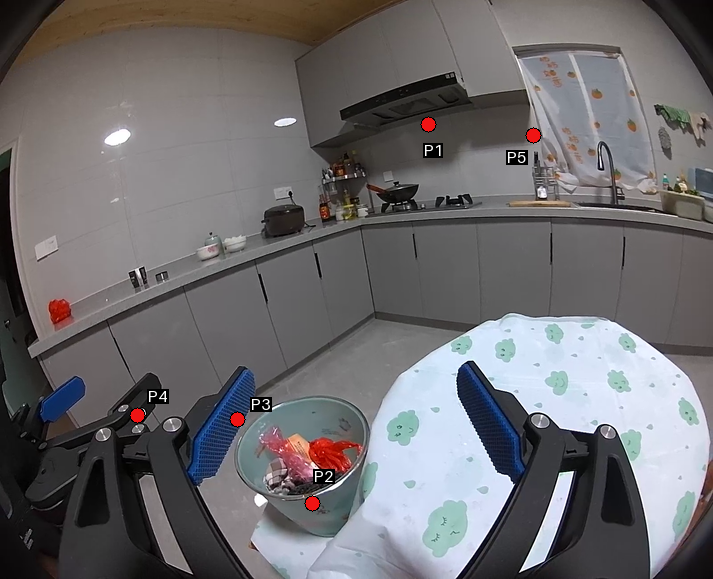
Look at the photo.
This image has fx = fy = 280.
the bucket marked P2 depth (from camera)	28.7 cm
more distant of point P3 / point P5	point P5
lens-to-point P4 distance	10.1 cm
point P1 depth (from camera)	180.2 cm
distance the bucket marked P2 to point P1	229.0 cm
